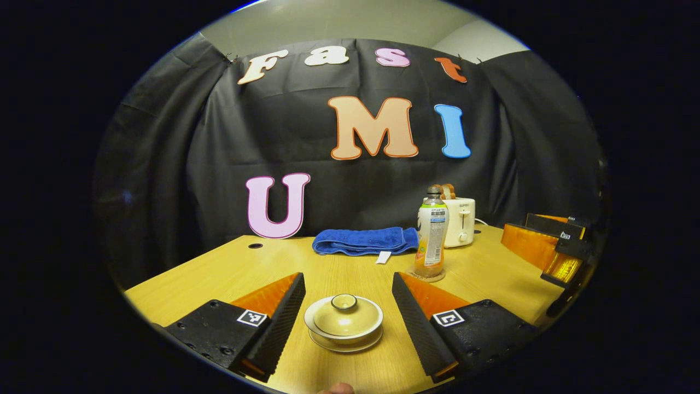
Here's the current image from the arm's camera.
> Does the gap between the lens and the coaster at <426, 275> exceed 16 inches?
No
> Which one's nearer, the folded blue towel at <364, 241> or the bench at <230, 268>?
The bench.
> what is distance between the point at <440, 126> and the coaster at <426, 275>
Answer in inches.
About 26.8 inches, straight-line.
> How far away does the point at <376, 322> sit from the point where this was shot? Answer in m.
Its depth is about 0.141 meters.
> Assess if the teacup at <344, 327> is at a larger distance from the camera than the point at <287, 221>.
No
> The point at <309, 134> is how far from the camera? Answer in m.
0.677 meters from the camera.
